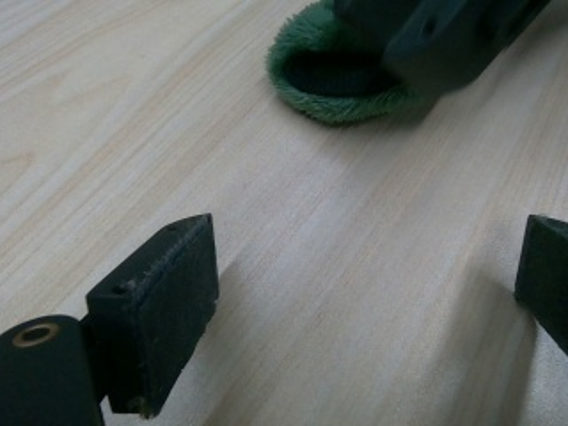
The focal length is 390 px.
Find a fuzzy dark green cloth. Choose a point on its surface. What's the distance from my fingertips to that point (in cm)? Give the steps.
Where the fingertips would meet: at (366, 238), depth ~ 11.4 cm
Fuzzy dark green cloth: at (329, 78), depth ~ 12.4 cm
Forward = object depth - fingertip depth = 12.4 - 11.4 = 1.0 cm
Right of the fingertips ~ -1.1 cm
Down from the fingertips ~ -5.1 cm
Total distance = sqrt(forward**2 + right**2 + down**2) = sqrt(1.0**2 + (-1.1)**2 + (-5.1)**2) = 5.3 cm
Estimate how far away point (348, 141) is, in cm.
12.8
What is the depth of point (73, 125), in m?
0.131
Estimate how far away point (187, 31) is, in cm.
15.3
